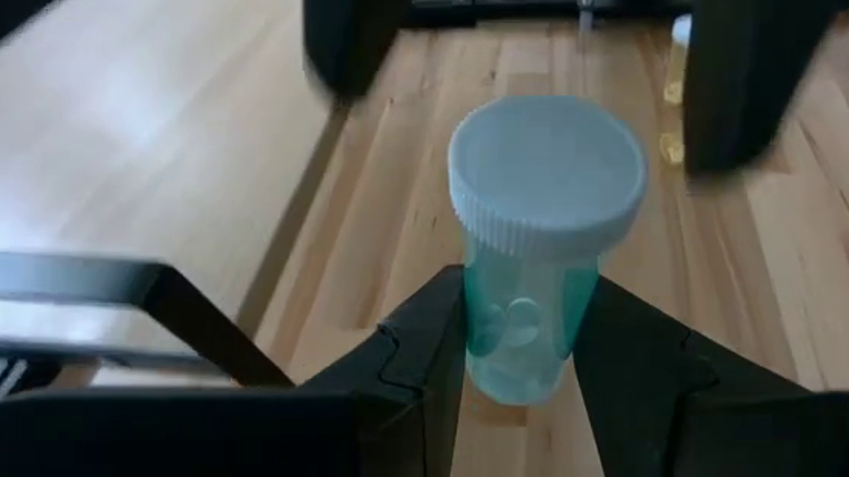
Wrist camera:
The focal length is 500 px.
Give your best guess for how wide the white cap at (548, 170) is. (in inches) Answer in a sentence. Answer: The real width of the white cap at (548, 170) is roughly 1.0 in.
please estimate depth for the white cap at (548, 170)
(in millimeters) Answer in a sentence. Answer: From the viewpoint of this photo, the white cap at (548, 170) is 68 mm away.
